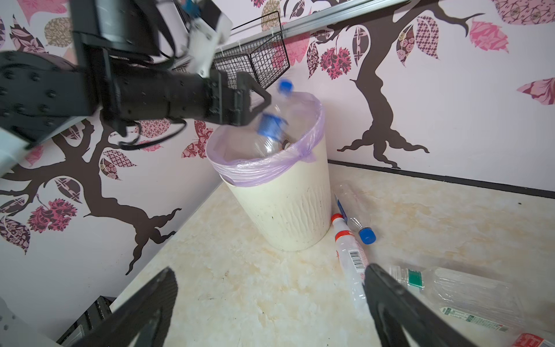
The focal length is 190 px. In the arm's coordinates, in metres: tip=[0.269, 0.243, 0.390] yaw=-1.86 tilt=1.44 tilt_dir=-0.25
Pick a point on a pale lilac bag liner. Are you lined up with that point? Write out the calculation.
Pale lilac bag liner: pixel (243, 172)
Going straight down, the gripper lands: below the picture
Error right in the picture ≈ -0.070 m
Error up in the picture ≈ 0.216 m
Picture right, in the arm's axes = (cos(yaw), sin(yaw)) = (cos(-1.86), sin(-1.86)) = (-0.285, -0.958)
Picture up, in the arm's axes = (-sin(yaw), cos(yaw)) = (0.958, -0.285)
Move = error right · picture right + error up · picture up = -0.070 · (-0.285, -0.958) + 0.216 · (0.958, -0.285) = (0.227, 0.006) m
Goal = tip + move = (0.269, 0.243) + (0.227, 0.006) = (0.496, 0.249) m
Length of the move = √(0.227² + 0.006²) = 0.227 m
Lined up (within 0.02 m)? 0.227 ≥ 0.02, so no
